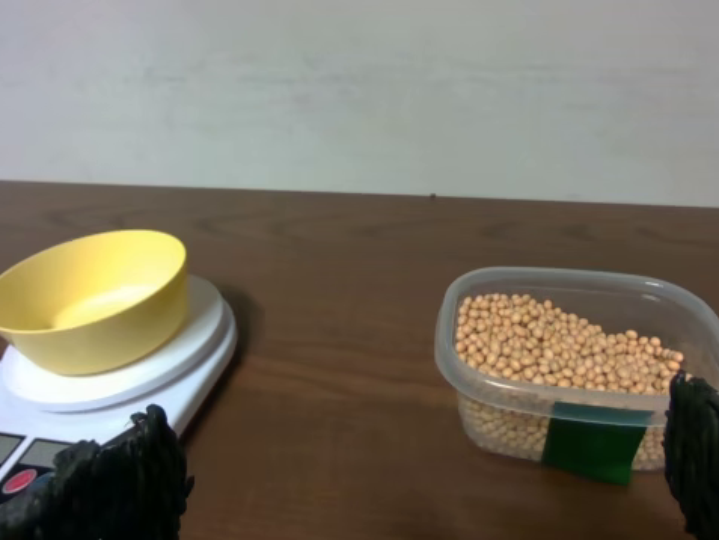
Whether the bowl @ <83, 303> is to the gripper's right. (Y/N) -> N.
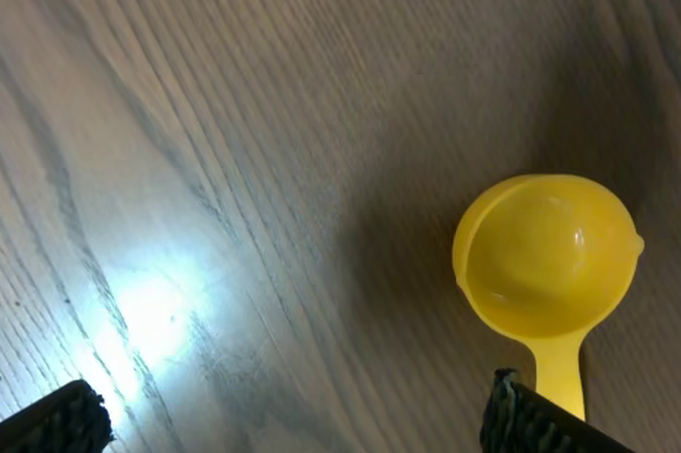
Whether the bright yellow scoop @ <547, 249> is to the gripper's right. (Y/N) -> Y.
